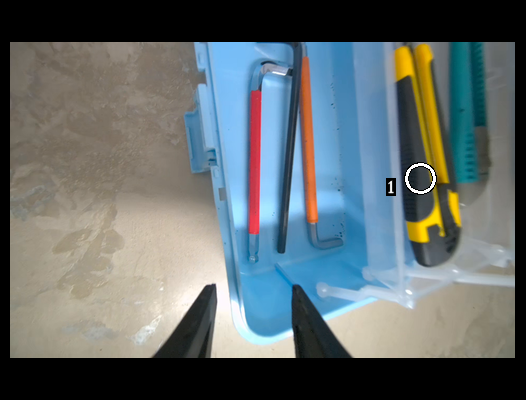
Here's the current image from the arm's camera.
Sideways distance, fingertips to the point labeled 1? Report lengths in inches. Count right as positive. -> 4.6
